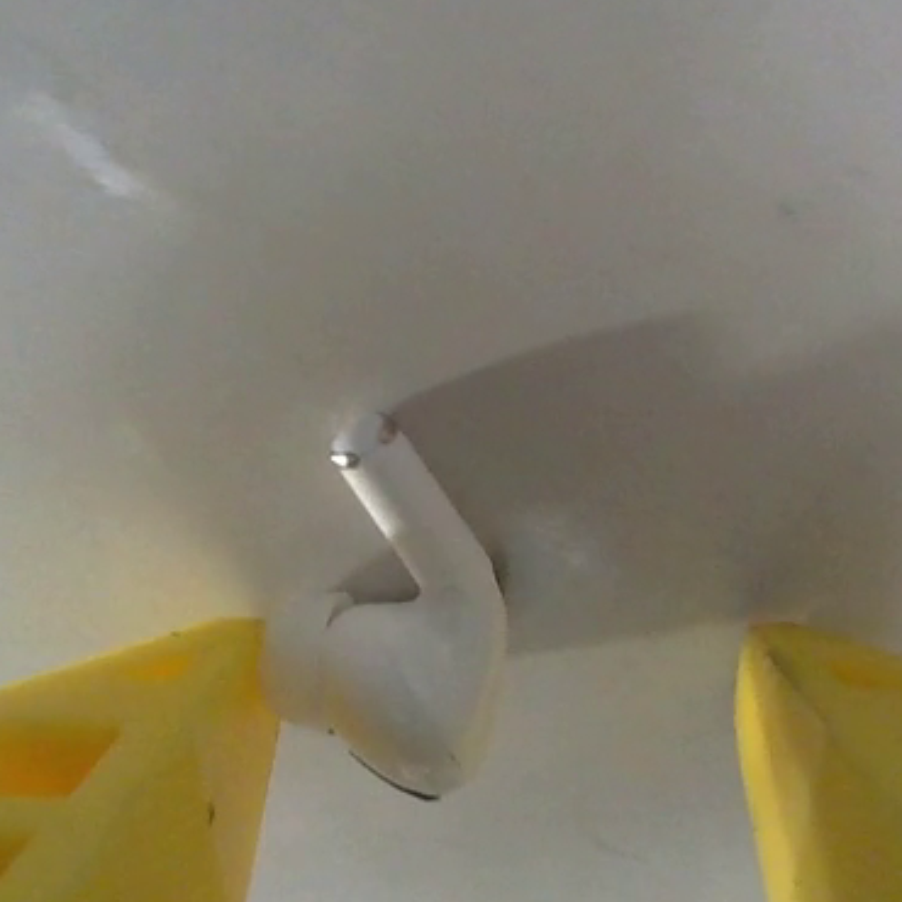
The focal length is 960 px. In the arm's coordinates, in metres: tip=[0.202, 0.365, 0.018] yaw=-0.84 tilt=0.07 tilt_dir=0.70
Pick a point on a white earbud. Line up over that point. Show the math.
White earbud: at (398, 676)
Where the gripper would land: (508, 667)
Offset right in the image ≈ -0.010 m
Offset up in the image ≈ 0.007 m
Image right, in the arm's axes = (cos(yaw), sin(yaw)) = (cos(-0.84), sin(-0.84)) = (0.667, -0.745)
Image up, in the arm's axes = (-sin(yaw), cos(yaw)) = (0.745, 0.667)
Move = offset right * image right + offset up * image up = -0.010 * (0.667, -0.745) + 0.007 * (0.745, 0.667) = (-0.001, 0.012) m
New position = tip + move = (0.202, 0.365) + (-0.001, 0.012) = (0.201, 0.377) m
Distance to move = sqrt((-0.001)^2 + 0.012^2) = 0.012 m
Lined up before the move (within 0.02 m)? 0.012 < 0.02, so yes
